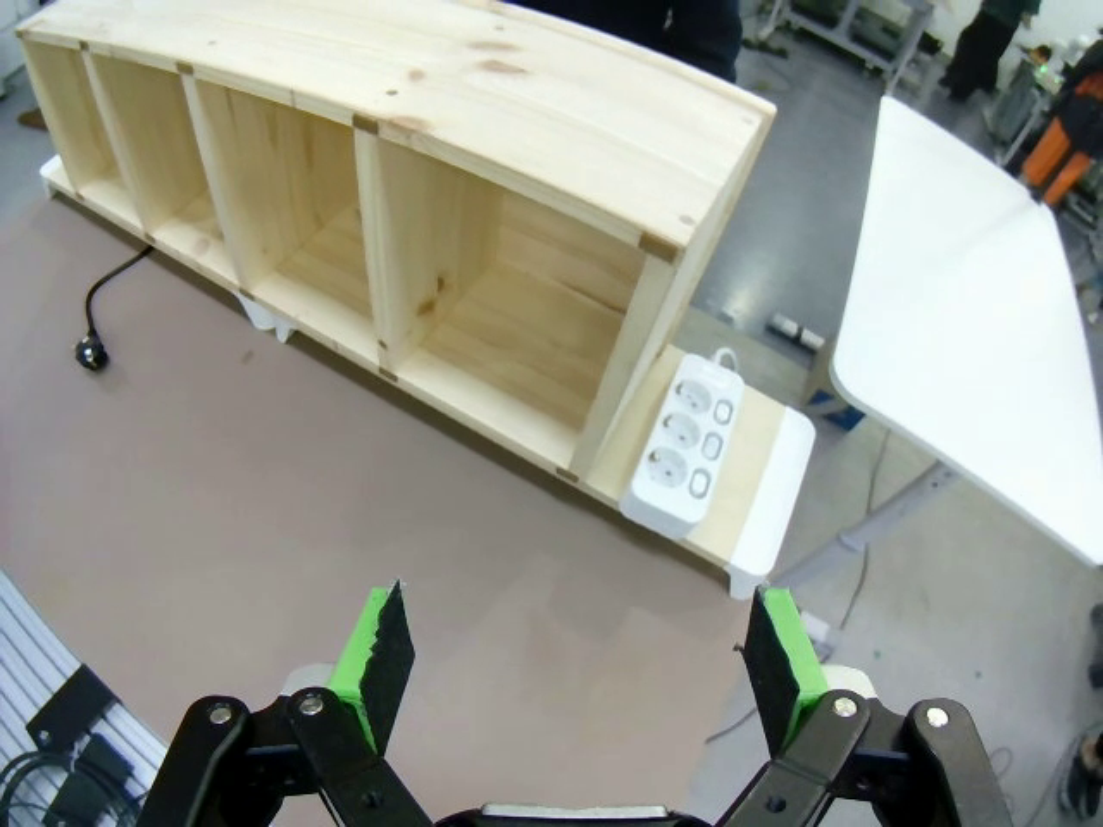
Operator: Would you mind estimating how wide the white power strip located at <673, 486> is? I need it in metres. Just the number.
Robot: 0.070
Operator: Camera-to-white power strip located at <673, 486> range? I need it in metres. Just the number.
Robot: 0.524
